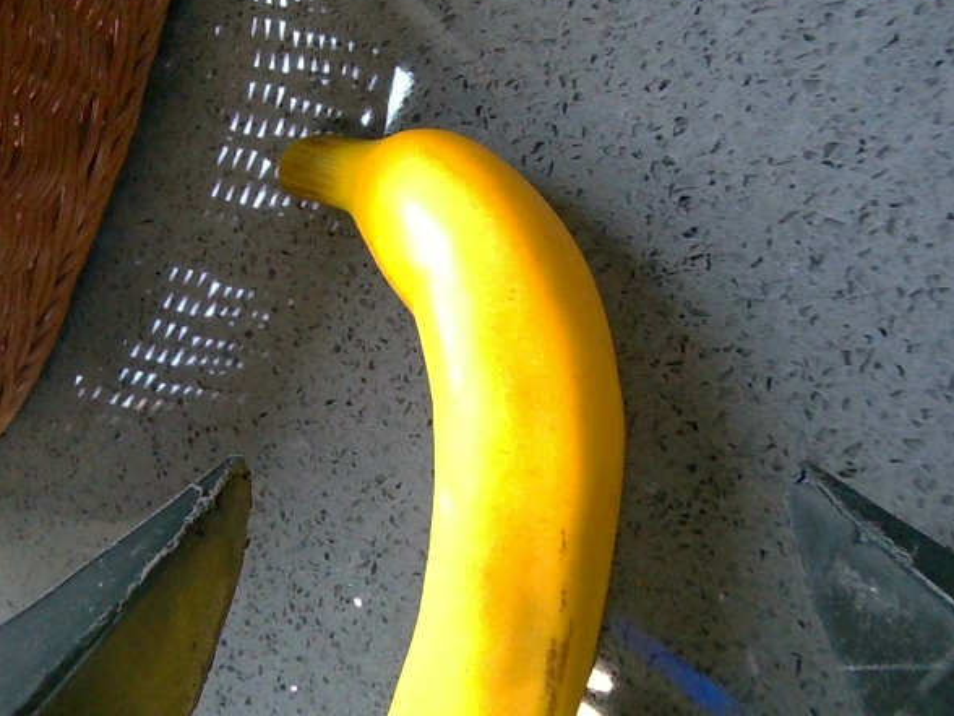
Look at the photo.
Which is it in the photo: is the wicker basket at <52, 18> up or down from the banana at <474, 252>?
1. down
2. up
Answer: 2
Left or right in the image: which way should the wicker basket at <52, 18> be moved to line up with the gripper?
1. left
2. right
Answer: 2
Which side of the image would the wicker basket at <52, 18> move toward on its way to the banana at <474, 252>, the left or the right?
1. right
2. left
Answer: 1
